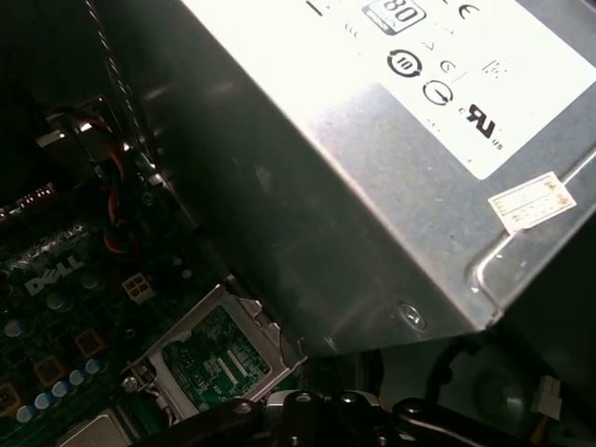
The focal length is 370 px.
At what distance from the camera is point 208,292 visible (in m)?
0.19

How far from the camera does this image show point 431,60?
0.07m

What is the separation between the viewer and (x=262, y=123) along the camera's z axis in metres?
0.07

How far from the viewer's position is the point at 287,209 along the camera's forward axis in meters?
0.08

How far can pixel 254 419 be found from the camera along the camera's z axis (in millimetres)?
97

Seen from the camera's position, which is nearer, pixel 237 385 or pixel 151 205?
pixel 237 385

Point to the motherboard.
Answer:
[85,308]

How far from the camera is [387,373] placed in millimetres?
194

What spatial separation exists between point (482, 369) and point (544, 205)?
17.2 cm

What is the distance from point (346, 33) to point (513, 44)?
3.5 centimetres

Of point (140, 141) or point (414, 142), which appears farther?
point (140, 141)

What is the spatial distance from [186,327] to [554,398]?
0.19 m

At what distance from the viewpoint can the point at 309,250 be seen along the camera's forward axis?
8.8 cm

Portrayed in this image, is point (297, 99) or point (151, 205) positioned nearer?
point (297, 99)

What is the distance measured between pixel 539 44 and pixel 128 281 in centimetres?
17.2

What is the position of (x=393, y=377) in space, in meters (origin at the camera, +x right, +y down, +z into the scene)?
(0.051, 0.078, 0.194)

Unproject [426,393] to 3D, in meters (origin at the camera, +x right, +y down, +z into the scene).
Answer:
(0.068, 0.085, 0.192)

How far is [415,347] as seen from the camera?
20.0 cm
